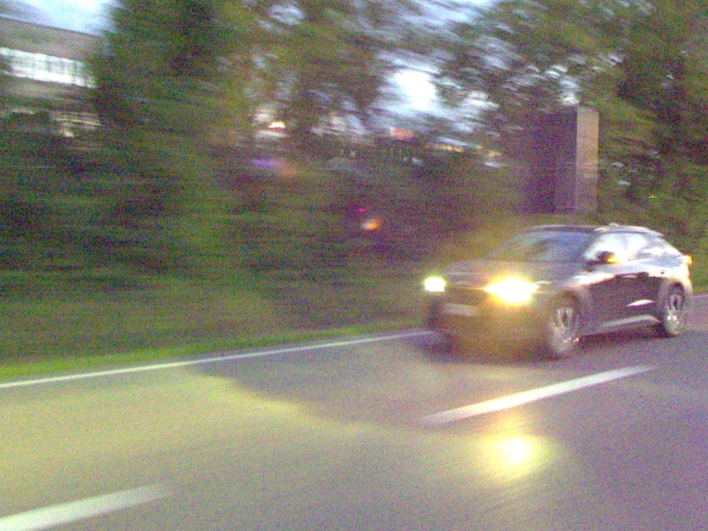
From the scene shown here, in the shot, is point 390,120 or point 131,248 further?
point 390,120

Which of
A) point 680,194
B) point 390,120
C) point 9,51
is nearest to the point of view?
point 9,51

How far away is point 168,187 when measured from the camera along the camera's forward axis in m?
13.9

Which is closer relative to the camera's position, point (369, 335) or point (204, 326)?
point (369, 335)

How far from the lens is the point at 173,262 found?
13.0m

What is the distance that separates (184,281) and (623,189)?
17.0 m

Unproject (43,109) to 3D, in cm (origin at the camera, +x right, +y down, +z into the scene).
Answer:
(-546, -265, 1308)

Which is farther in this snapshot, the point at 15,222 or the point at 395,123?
the point at 395,123

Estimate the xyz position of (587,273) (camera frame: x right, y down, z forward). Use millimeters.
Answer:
(2914, 97, 8961)

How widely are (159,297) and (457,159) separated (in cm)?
1210

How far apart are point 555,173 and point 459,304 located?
32.4ft

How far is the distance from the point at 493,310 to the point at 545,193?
1002cm

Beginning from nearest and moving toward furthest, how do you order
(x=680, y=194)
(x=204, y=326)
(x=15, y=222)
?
(x=204, y=326) < (x=15, y=222) < (x=680, y=194)

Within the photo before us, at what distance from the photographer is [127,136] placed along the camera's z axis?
14.3 metres

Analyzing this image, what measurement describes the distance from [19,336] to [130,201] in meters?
4.03

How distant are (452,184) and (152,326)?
34.3 ft

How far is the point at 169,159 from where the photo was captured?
1382 cm

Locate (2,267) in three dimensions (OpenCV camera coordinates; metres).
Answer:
(-5.45, 0.01, 11.69)

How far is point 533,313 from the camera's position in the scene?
8.52 m

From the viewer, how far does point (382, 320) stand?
13.5m

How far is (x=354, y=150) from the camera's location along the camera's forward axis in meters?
17.3

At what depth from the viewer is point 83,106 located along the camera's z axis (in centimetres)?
1384

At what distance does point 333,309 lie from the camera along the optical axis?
43.5 feet
